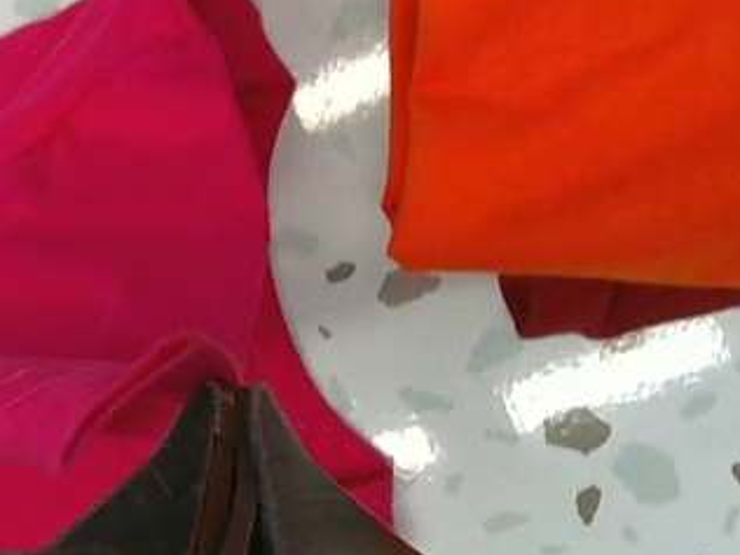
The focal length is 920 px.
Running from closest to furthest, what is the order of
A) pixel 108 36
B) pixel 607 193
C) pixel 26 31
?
pixel 607 193
pixel 108 36
pixel 26 31

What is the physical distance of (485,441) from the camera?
1.050 ft

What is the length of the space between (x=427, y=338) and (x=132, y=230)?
10.6 cm

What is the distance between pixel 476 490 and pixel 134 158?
6.36 inches

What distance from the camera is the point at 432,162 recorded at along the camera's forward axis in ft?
0.804

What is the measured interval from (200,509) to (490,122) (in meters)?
0.174

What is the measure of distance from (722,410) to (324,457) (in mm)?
131

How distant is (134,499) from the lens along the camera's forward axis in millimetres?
91

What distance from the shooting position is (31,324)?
31.0 centimetres

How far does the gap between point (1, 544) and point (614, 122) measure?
10.18 inches

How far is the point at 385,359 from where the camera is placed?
318 millimetres

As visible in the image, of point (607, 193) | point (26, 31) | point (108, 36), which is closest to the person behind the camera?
point (607, 193)

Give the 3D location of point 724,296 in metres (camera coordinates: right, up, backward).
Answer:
(0.104, -0.006, -0.288)

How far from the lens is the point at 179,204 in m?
0.303

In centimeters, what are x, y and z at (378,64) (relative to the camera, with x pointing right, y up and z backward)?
(0.2, 7.0, -30.6)

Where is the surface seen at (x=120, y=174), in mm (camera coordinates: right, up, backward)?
(-83, 34, -299)

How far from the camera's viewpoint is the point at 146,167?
0.298 meters

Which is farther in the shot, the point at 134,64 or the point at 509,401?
the point at 509,401

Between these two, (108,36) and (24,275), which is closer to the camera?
(108,36)

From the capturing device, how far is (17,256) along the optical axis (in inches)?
12.05

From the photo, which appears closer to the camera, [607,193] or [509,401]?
[607,193]

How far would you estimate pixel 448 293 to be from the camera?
31.4cm
